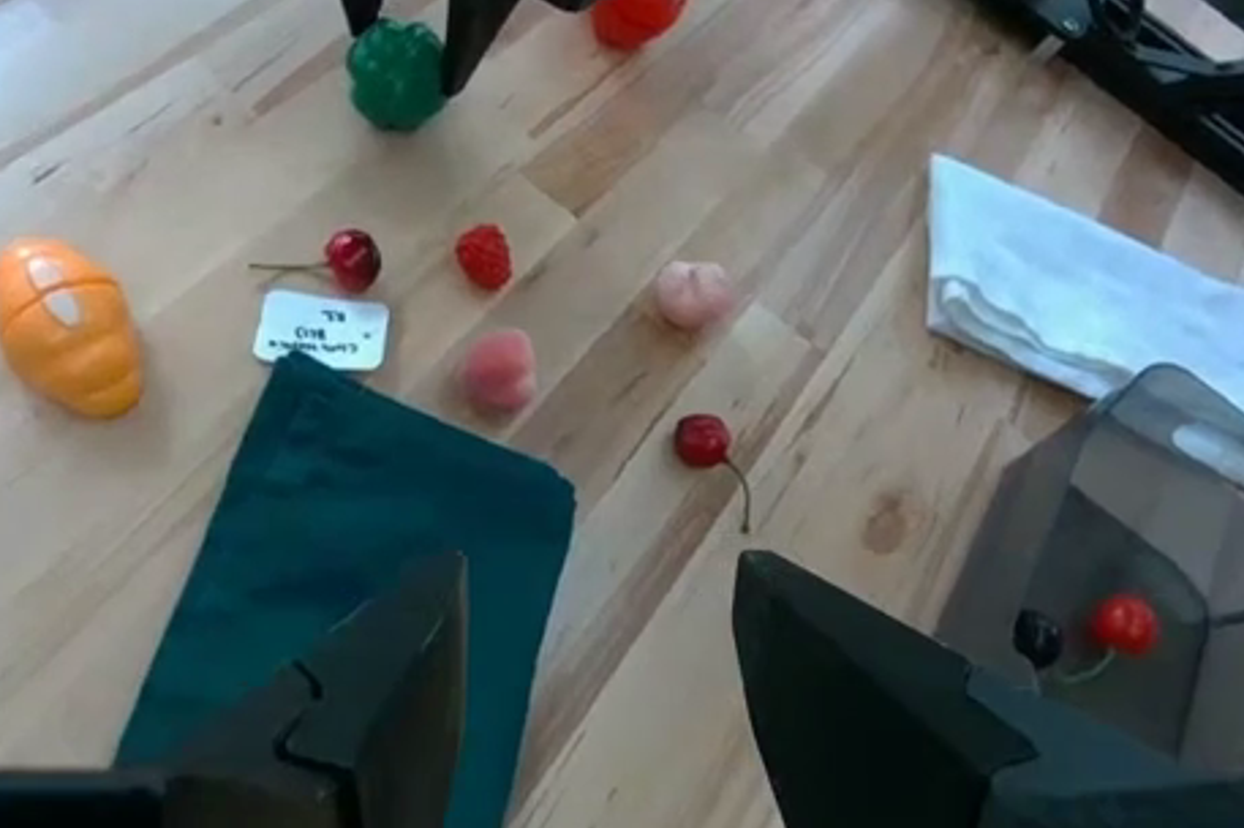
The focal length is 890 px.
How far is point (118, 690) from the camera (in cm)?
28.4
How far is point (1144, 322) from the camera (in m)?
0.492
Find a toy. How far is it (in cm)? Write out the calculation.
Location: (396, 74)
Edges: (350, 76), (439, 72)
Size in pixels = √((439 − 350)² + (76 − 72)²) = 89 px
True size ≈ 3.9 cm
Distance from the camera = focal length × true size / size in pixels = 890 × 3.9 / 89 = 39.0 cm
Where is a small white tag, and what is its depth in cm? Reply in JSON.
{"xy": [328, 333], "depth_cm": 35.5}
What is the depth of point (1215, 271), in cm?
55.3
